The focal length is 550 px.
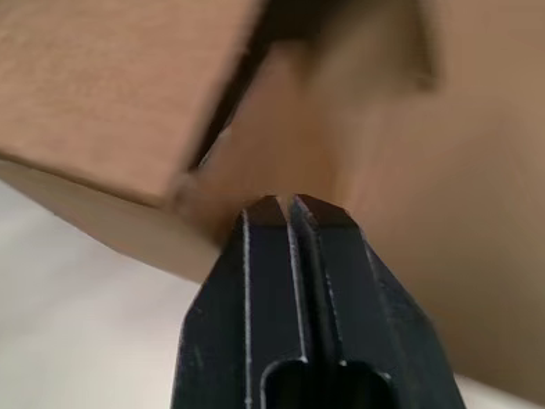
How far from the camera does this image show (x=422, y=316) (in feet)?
0.228

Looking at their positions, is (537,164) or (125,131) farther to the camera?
(537,164)

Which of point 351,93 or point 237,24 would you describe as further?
point 351,93

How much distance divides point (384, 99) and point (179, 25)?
6.2 centimetres

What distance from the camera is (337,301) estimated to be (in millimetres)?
68

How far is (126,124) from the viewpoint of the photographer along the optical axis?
0.277 feet

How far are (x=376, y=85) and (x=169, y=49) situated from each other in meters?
0.061

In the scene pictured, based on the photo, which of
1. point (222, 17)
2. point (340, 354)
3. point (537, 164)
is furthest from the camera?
point (537, 164)

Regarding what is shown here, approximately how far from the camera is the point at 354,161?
135 mm

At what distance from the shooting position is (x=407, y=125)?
134mm

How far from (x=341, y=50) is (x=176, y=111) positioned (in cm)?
5.7

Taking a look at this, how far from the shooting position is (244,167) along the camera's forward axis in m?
0.101

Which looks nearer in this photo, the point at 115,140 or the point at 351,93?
the point at 115,140

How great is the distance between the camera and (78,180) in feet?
0.277

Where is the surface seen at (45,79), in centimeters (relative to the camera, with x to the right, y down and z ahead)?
(-4.2, -2.3, 9.8)

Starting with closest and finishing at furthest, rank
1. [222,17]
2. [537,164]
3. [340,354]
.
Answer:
[340,354], [222,17], [537,164]

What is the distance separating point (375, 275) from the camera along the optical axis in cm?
7.3

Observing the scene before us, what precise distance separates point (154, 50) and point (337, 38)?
5.0 centimetres

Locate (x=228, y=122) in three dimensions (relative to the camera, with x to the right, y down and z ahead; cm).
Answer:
(-0.8, -1.5, 9.9)

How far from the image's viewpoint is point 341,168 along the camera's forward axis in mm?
132

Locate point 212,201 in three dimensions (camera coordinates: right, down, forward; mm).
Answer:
(-11, -1, 97)

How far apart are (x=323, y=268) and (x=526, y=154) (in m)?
0.067

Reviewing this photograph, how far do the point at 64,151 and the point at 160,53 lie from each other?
0.075ft
